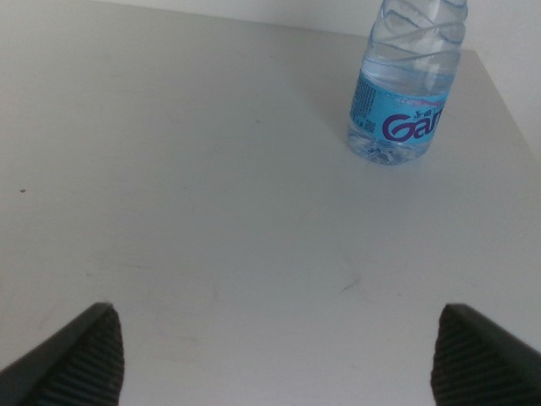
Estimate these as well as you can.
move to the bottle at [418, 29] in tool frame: Right: 10.1 cm; up: 5.7 cm; forward: 26.1 cm.
